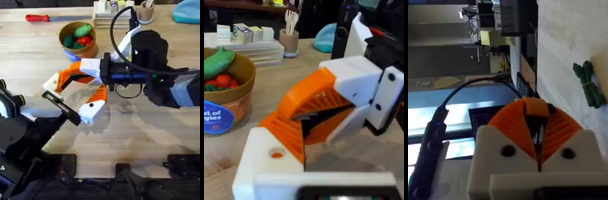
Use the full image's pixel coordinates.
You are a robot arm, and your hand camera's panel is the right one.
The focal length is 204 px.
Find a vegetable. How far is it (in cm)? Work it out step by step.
Pixel: (591, 86)
Endpoints: (581, 65), (599, 107)
Size in pixels = √((599 - 581)² + (107 - 65)²) = 46 px
True size ≈ 8.7 cm
Distance from the camera = focal length · true size / size in pixels = 204 · 8.7 / 46 = 38.6 cm
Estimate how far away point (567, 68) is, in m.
0.506
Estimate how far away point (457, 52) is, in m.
4.733
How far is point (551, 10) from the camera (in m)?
0.592
